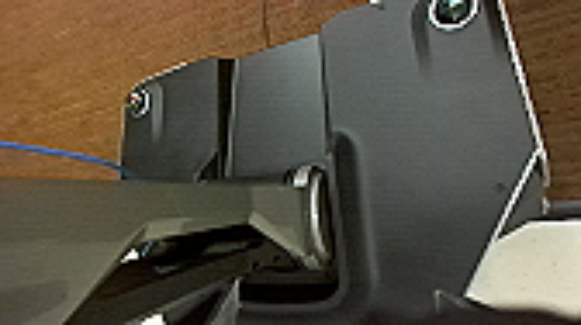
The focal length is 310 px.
Tell me how much more distant point (x=461, y=60) is than point (x=15, y=247). Tell me briefly.
10.4 inches farther.

Is the distance from the camera to point (x=440, y=281) greater than the distance to point (x=84, y=299)? (yes/no)
yes

i need the depth for point (x=319, y=70)
Tell me briefly.
It's 19.4 inches away.

Say the depth of point (x=385, y=285). Tell me briefly.
Roughly 14.4 inches from the viewpoint.

Need depth of point (x=112, y=46) from the camera. Tell me briefly.
The camera is 41.1 inches from point (x=112, y=46).

